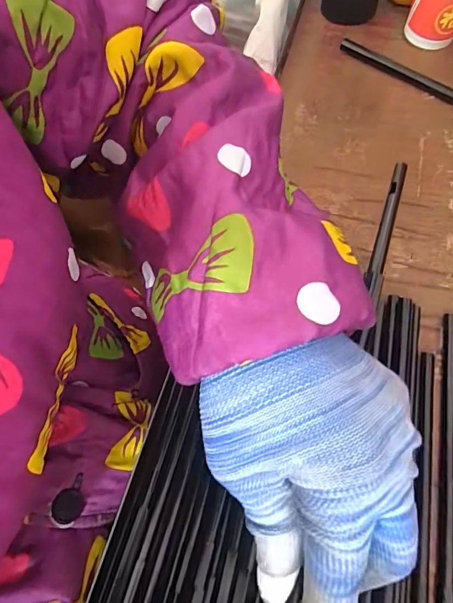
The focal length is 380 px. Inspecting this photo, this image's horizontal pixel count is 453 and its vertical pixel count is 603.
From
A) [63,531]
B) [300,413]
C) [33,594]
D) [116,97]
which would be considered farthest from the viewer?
[63,531]

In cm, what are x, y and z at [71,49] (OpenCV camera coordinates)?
(-7.4, -12.2, 17.5)

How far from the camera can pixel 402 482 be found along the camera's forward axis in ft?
0.431

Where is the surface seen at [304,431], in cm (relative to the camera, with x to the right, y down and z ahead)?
(2.5, 4.0, 12.6)

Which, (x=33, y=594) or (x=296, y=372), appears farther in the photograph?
(x=33, y=594)

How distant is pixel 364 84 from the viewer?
1.198 ft

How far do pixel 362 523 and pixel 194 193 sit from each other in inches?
5.06

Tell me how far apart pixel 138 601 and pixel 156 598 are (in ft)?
0.036

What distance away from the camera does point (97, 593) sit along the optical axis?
263mm

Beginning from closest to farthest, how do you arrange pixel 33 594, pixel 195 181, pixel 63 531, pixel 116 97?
1. pixel 195 181
2. pixel 116 97
3. pixel 33 594
4. pixel 63 531

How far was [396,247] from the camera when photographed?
0.994 ft

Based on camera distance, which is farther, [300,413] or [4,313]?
[4,313]

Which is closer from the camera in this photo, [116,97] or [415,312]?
[116,97]

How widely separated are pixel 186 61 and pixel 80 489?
11.02 inches

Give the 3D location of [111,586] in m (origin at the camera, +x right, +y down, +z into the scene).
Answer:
(-0.068, 0.168, 0.263)

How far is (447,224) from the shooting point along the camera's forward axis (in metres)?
0.305

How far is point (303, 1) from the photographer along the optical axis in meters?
0.426

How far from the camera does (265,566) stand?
0.157 m

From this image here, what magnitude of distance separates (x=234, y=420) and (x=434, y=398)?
7.49 inches

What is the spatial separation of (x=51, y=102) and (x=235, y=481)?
18.8 centimetres

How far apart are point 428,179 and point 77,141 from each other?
29.0 centimetres

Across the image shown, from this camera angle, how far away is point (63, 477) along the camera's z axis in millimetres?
287

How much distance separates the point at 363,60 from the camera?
375 millimetres
